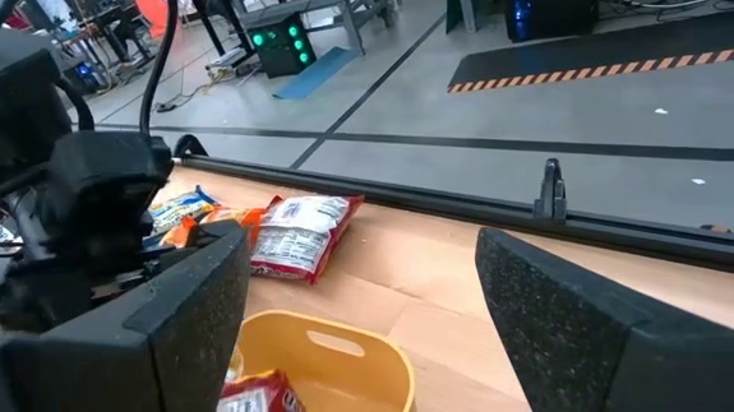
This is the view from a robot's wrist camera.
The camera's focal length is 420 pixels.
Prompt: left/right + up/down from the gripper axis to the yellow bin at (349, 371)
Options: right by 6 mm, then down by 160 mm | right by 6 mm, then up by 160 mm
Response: right by 6 mm, then down by 160 mm

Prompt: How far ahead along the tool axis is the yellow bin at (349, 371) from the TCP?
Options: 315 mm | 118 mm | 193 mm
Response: 118 mm

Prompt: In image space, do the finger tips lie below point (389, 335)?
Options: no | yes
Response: no

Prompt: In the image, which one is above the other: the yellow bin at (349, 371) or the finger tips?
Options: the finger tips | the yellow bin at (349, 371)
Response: the finger tips

